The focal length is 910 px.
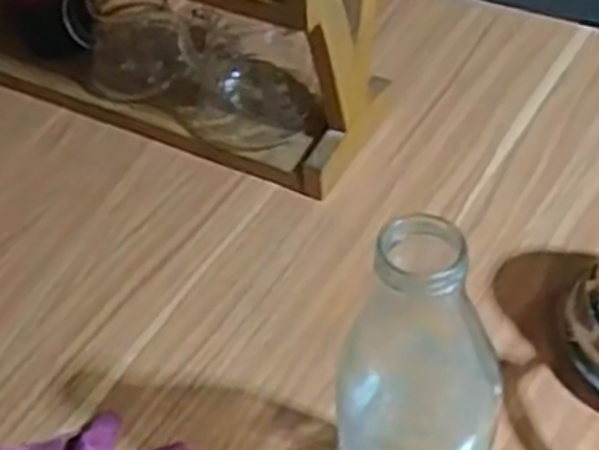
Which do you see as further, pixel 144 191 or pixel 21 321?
pixel 144 191

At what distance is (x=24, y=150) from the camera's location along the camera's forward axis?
2.904 ft

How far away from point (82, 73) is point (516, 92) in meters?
0.418

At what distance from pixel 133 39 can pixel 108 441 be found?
406 mm

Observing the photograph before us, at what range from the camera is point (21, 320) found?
2.425ft

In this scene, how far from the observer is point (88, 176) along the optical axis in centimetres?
85.0

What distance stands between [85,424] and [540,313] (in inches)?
13.68

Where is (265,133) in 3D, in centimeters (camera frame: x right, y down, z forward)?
(-3.2, -8.3, 83.4)

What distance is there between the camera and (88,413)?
66.7cm

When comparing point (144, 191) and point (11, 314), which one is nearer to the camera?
point (11, 314)

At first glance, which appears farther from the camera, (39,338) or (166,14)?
(166,14)

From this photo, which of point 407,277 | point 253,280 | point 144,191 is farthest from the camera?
point 144,191

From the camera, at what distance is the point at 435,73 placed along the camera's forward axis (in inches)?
35.51

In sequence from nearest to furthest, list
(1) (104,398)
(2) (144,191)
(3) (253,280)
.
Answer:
(1) (104,398) → (3) (253,280) → (2) (144,191)

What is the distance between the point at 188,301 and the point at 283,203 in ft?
0.424

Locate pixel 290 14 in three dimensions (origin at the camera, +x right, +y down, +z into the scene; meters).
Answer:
(-0.007, -0.150, 0.656)

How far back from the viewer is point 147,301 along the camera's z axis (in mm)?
741

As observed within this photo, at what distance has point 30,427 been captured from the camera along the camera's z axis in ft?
2.183

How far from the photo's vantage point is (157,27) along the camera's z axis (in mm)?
856

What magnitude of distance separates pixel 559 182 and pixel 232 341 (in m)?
0.306

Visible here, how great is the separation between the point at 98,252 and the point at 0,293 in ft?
0.300

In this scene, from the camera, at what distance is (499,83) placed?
887 mm

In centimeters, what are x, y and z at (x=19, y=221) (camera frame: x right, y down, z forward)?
(-25.8, -0.4, 81.8)
